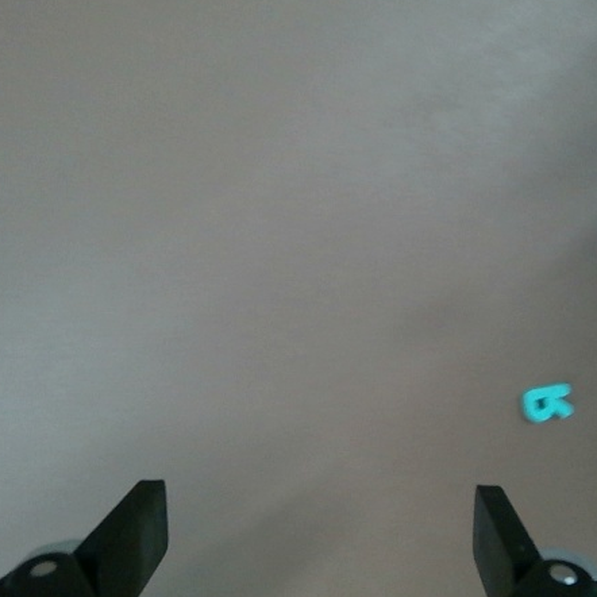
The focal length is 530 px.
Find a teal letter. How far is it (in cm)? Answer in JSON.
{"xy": [547, 404], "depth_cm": 39.9}
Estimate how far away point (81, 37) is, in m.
0.37
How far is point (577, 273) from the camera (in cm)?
40.0
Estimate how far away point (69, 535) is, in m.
0.39
